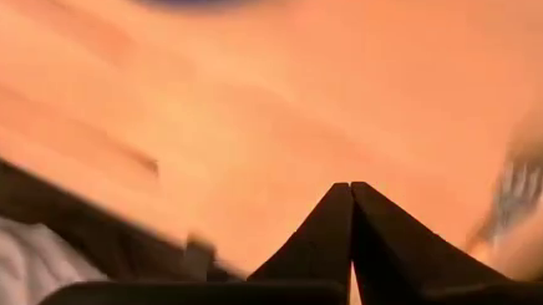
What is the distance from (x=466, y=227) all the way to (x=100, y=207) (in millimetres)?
284

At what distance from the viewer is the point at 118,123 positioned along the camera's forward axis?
0.27 m

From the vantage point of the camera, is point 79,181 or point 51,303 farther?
point 79,181

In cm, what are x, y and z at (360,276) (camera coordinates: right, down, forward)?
(2.0, 2.8, 9.1)

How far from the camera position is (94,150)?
0.30m

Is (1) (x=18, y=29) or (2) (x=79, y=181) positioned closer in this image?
(1) (x=18, y=29)

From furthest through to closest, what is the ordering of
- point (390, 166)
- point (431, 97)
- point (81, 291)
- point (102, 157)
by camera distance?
1. point (102, 157)
2. point (390, 166)
3. point (431, 97)
4. point (81, 291)

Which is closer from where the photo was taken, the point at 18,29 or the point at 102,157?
the point at 18,29

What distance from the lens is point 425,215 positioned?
23.7 centimetres

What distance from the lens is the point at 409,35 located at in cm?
16.9

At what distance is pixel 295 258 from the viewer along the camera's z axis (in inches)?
2.55

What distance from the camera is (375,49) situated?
0.18 metres

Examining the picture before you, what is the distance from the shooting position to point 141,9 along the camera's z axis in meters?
0.21

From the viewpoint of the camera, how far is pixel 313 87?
0.666 feet

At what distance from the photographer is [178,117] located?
9.82 inches

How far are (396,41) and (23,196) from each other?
14.05 inches

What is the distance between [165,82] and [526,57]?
184 millimetres

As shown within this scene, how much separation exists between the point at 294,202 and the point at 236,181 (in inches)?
1.62

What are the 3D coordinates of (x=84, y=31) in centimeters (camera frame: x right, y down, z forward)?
(-10.3, -6.7, 22.8)

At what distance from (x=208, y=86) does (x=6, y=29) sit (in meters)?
0.13

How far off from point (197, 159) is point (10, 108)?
5.62 inches

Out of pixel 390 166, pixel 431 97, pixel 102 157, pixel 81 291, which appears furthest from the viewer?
pixel 102 157

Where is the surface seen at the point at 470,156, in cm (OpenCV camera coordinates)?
(10.2, 0.2, 19.9)
